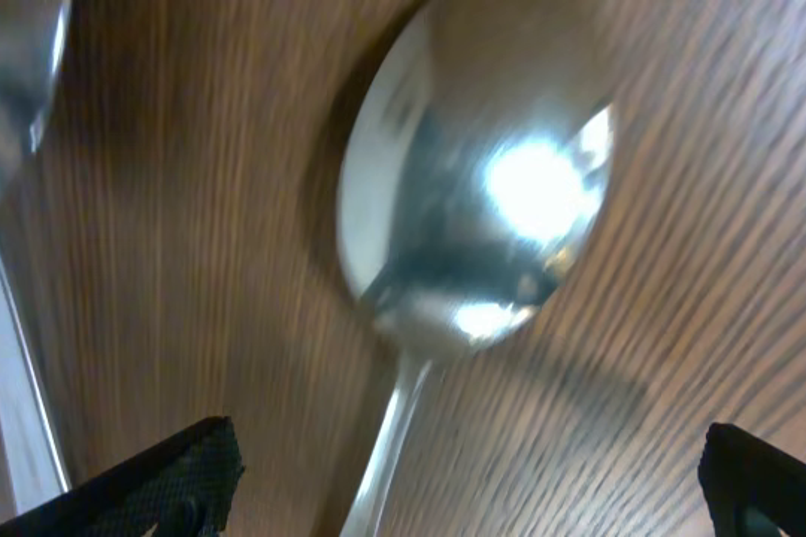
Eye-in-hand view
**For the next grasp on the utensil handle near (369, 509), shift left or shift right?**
Left.

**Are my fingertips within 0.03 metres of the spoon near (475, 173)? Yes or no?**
No.

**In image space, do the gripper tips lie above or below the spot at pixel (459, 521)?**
Above.

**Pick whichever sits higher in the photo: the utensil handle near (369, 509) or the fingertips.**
The fingertips.

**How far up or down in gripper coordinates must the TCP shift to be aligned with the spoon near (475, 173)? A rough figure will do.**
Up: 0.05 metres.

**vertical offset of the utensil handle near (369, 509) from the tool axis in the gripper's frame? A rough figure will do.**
Down: 0.04 metres.

